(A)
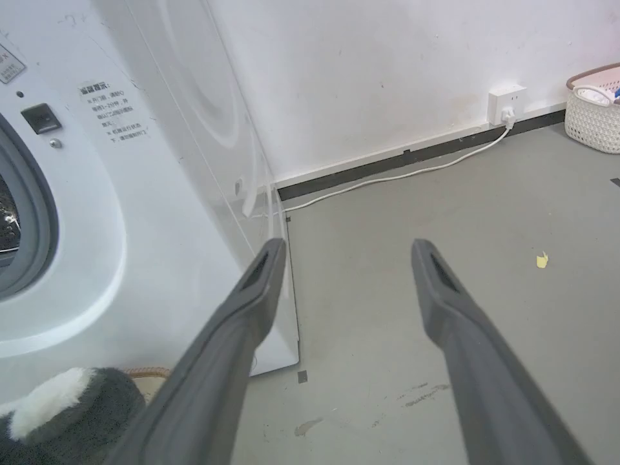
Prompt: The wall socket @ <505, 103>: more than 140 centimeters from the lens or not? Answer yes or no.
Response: no

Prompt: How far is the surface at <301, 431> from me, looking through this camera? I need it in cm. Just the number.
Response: 49

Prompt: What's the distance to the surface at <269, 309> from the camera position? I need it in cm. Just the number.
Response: 9

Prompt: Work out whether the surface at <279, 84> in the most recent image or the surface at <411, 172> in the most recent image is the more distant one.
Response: surface at <411, 172> in the most recent image

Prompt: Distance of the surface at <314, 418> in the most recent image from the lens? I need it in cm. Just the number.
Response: 50

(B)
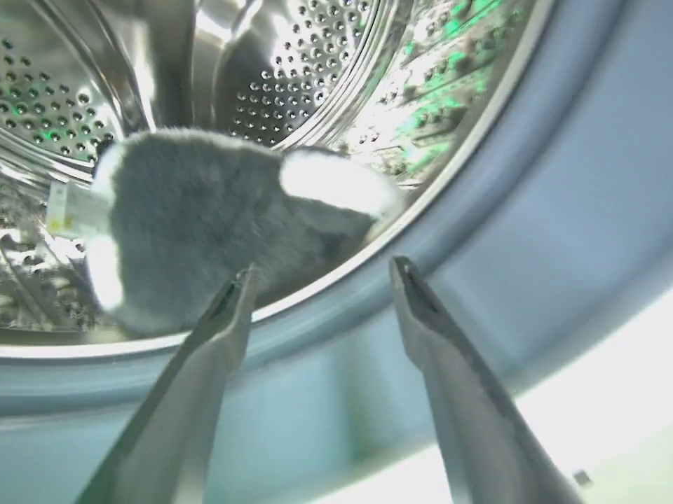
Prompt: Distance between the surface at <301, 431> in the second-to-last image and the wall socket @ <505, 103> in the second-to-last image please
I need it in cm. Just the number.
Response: 92

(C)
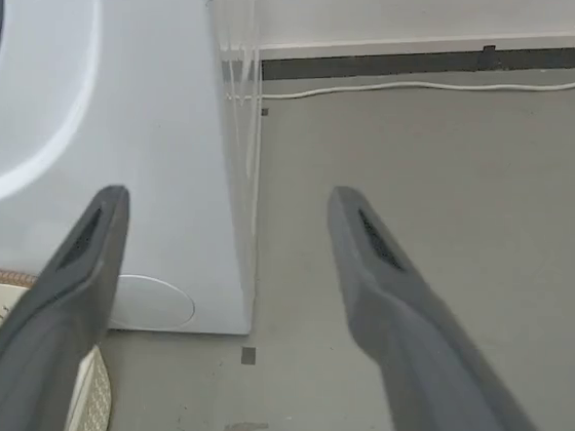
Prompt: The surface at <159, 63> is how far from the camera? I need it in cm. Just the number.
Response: 30

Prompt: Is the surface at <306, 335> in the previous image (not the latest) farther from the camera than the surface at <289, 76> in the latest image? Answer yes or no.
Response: no

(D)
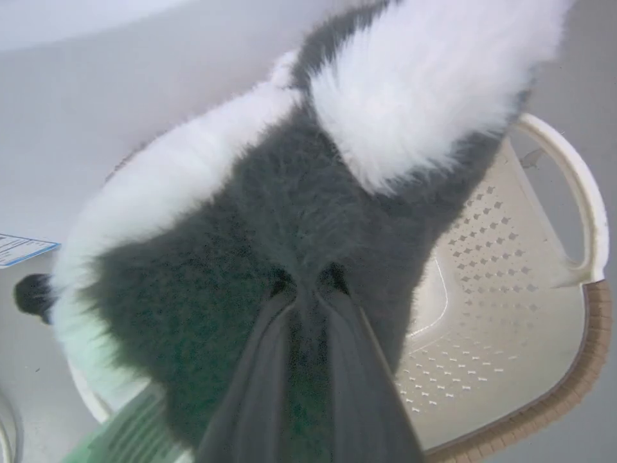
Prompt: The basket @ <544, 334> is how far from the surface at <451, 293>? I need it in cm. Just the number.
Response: 11

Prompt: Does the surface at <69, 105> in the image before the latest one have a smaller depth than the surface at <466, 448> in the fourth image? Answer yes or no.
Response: no

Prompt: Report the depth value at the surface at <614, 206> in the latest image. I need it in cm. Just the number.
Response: 33

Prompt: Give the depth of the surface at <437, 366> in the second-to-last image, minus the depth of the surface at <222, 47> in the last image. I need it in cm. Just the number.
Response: -9

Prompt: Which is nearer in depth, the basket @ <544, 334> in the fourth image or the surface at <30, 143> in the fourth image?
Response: surface at <30, 143> in the fourth image

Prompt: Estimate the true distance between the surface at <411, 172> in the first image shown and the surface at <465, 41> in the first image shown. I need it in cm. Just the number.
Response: 35

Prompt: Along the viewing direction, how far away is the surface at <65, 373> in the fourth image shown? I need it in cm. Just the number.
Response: 34

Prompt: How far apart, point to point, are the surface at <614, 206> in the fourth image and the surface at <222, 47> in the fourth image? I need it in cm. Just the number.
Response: 43

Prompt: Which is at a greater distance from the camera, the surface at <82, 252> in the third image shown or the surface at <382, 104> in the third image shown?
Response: surface at <382, 104> in the third image shown

